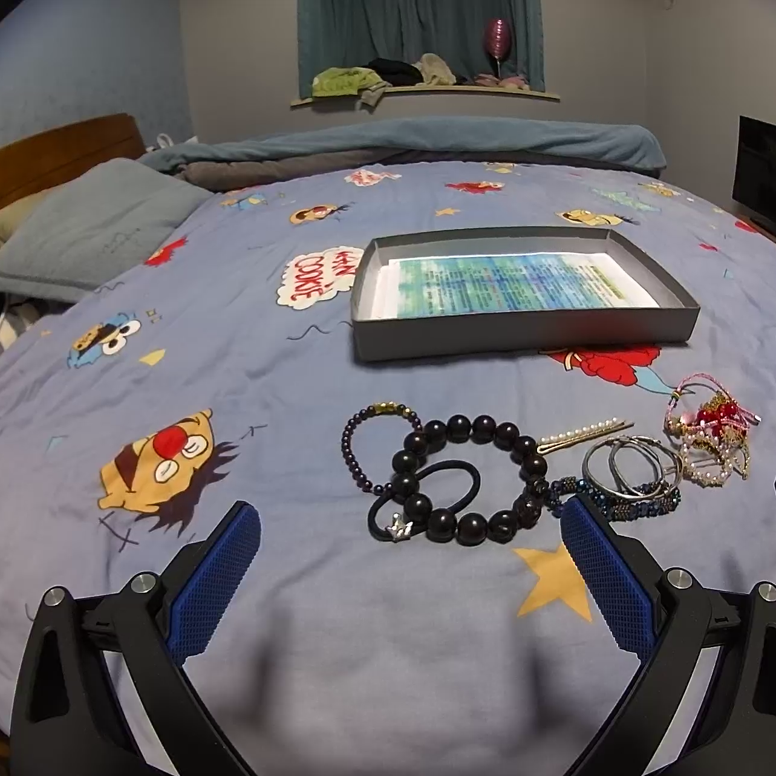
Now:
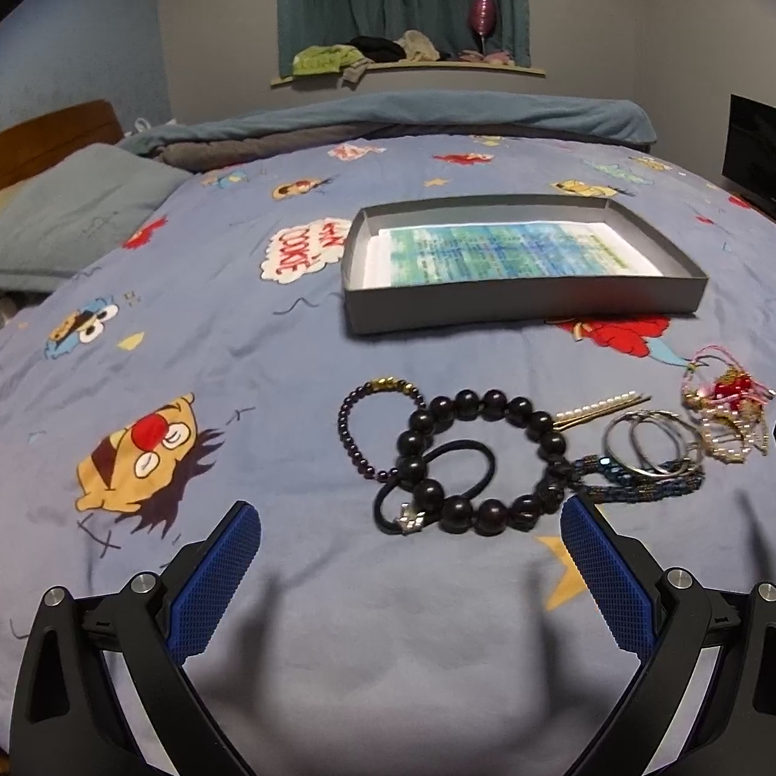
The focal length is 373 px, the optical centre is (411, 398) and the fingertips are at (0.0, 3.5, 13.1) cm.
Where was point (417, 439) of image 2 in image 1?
[410, 458]
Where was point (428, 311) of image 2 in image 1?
[430, 341]
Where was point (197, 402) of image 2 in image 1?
[215, 417]
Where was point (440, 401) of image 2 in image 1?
[433, 424]
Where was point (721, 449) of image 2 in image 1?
[700, 472]
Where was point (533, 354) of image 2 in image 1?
[524, 383]
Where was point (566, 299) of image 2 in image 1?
[561, 330]
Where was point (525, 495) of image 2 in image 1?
[504, 511]
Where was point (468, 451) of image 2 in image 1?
[456, 470]
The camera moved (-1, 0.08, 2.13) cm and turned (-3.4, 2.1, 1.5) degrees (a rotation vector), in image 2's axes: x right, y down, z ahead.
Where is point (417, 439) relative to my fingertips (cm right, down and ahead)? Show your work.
Same point in image 1: (410, 458)
Lens distortion: small
Corrected for the turn = (410, 458) rotated by (3.4, -2.1, -1.5) degrees = (398, 436)
Disparity in x = 398 - 417 = -19 px
Pixels from centre = 398 - 411 = -13 px
Depth = (focal length · move right - pixels from centre · move ahead) / disparity = (373 · (-1) - (-13) · 2.13) / (-19) = (-373 - (-27.69)) / (-19) = -345.31 / (-19) = 18.2 cm
Right of the camera = (x - centre x) · depth / focal length = (417 - 411) · 18.2 / 373 = 0.3 cm
Down from the camera = (y - centre y) · depth / focal length = (439 - 398) · 18.2 / 373 = 2.0 cm
From the fingertips = (right, down, depth) - fingertips = (0.3, 2.0, 18.2) - (0.0, 3.5, 13.1) = (0.3, -1.5, 5.1) cm
Would the fingertips close on that exact spot? no
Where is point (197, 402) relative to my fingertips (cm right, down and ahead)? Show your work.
Same point in image 1: (215, 417)
Lens distortion: too large to triangulate
Estimated depth ≈ 22.0 cm
Right of the camera ≈ -14.3 cm
Down from the camera ≈ 0.3 cm
From the fingertips = (right, down, depth) - fingertips = (-14.3, 0.3, 22.0) - (0.0, 3.5, 13.1) = (-14.3, -3.2, 8.9) cm
Would the fingertips close on that exact spot? no
